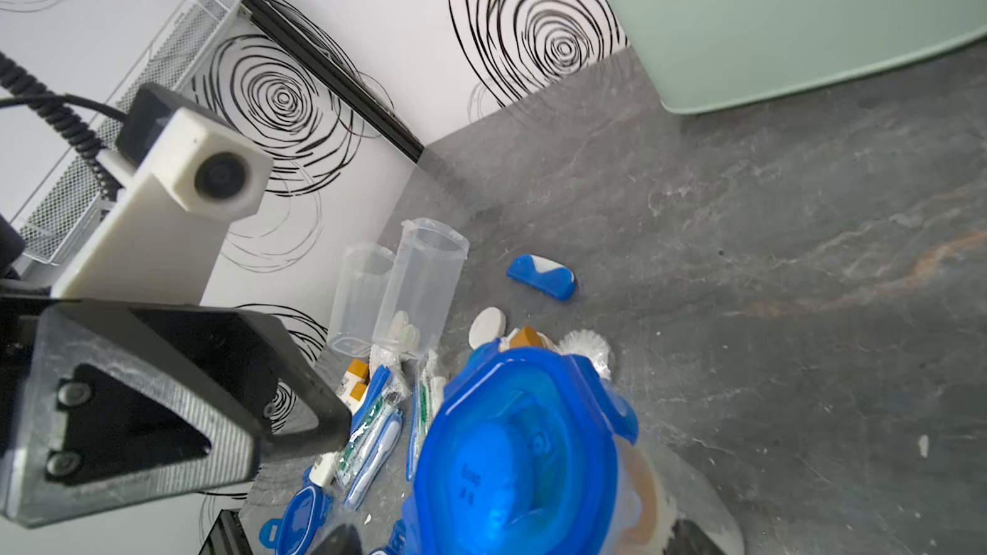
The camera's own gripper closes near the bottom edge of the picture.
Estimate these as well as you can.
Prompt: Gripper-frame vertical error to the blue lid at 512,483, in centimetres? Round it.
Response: 2 down

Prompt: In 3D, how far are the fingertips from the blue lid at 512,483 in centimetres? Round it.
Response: 4

